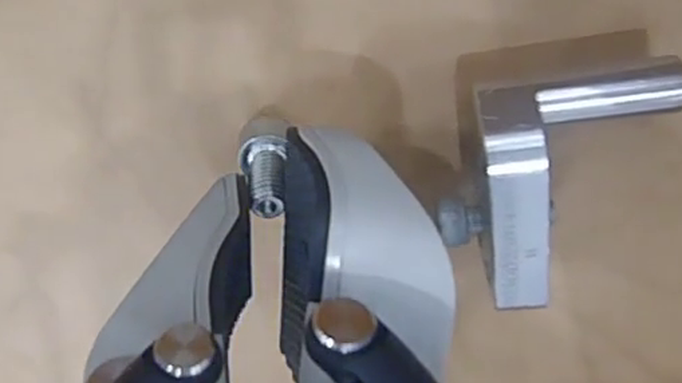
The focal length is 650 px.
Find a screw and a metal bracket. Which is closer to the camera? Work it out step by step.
Screw: pixel (265, 131), depth ≈ 13.1 cm
Metal bracket: pixel (504, 210), depth ≈ 11.1 cm
Comparison: 11.1 < 13.1
Closer: metal bracket
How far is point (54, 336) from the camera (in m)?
0.175
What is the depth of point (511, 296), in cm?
11.9
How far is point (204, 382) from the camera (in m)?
0.085
